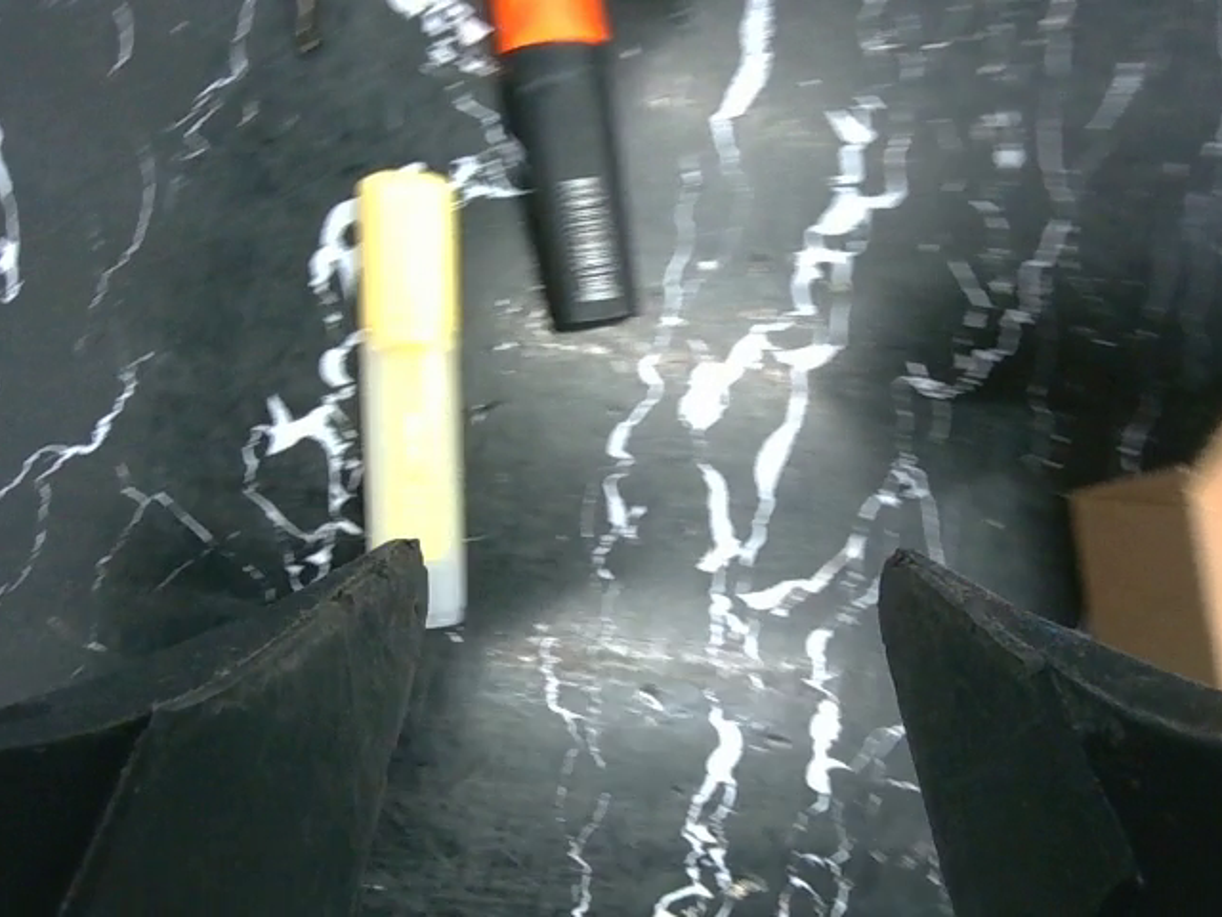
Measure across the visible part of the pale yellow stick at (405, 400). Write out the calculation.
Real size ≈ 2.5 cm
Edges: (361, 401), (460, 399)
Size in the image = √((460 - 361)² + (401 - 399)²) = 99 px
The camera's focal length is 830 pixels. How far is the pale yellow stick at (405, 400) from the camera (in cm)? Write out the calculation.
Depth = focal length · real size / size in the image = 830 · 2.5 / 99 = 21.0 cm
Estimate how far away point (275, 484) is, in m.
0.216
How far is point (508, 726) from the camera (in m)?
0.235
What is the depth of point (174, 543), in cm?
21.1
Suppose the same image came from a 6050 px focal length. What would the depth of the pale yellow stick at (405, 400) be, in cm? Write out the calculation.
Depth = focal length · real size / size in the image = 6050 · 2.5 / 99 = 152.8 cm
